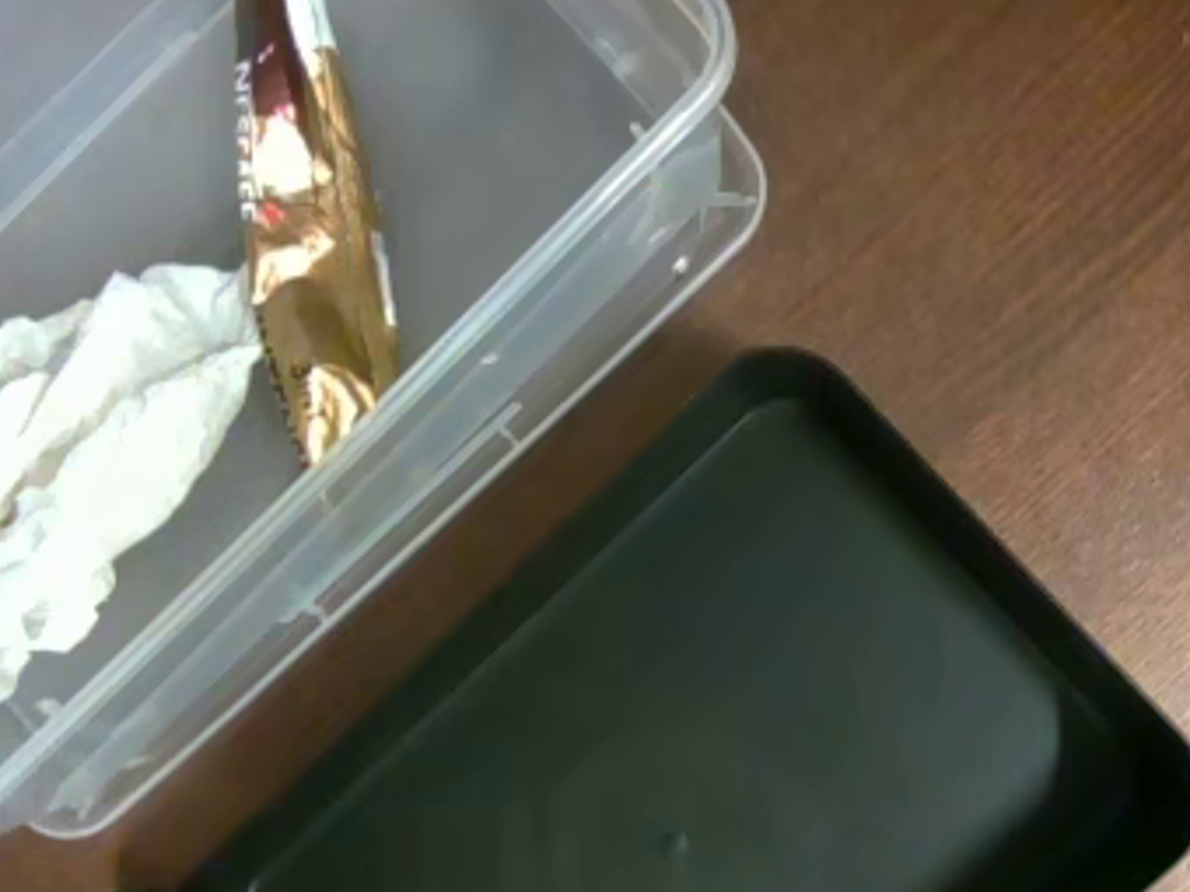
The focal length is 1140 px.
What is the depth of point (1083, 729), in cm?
35.5
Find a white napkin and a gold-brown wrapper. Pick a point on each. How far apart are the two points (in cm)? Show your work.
White napkin: at (8, 491), depth ≈ 33.6 cm
Gold-brown wrapper: at (302, 169), depth ≈ 32.8 cm
Difference across the image ≈ 13.0 cm
Depth difference = 33.6 - 32.8 = 0.8 cm
Distance = √(difference across the image² + depth difference²) = √(13.0² + 0.8²) = 13.0 cm
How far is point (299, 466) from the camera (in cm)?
37.3
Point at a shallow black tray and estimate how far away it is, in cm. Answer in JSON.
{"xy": [771, 785], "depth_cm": 36.0}
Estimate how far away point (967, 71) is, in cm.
36.2
